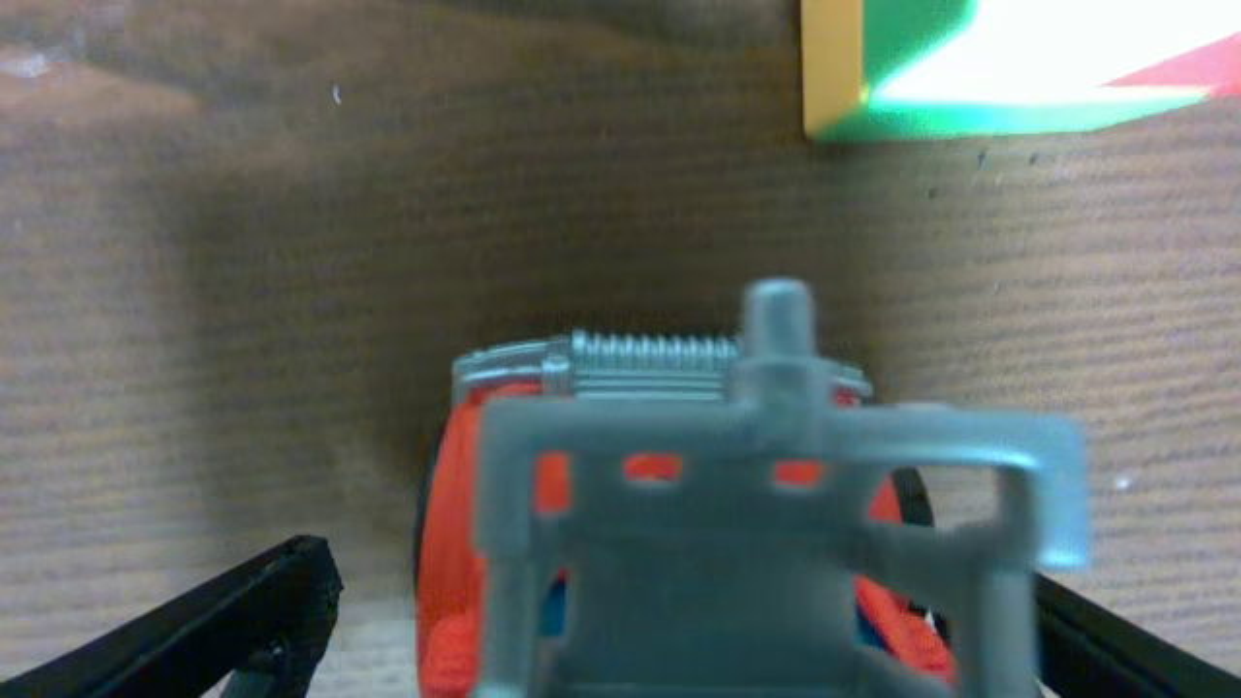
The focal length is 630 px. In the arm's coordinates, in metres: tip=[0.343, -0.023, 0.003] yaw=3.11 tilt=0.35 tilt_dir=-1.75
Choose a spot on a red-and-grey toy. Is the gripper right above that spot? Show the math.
Red-and-grey toy: pixel (450, 563)
Where the gripper would land: (618, 573)
Offset right in the image ≈ -0.023 m
Offset up in the image ≈ 0.006 m
Image right, in the arm's axes = (cos(yaw), sin(yaw)) = (cos(3.11), sin(3.11)) = (-1.000, 0.032)
Image up, in the arm's axes = (-sin(yaw), cos(yaw)) = (-0.032, -1.000)
Move = offset right × image right + offset up × image up = -0.023 × (-1.000, 0.032) + 0.006 × (-0.032, -1.000) = (0.023, -0.007) m
Target = tip + move = (0.343, -0.023) + (0.023, -0.007) = (0.366, -0.030) m
Length of the move = √(0.023² + (-0.007)²) = 0.024 m
Lined up (within 0.02 m)? 0.024 ≥ 0.02, so no
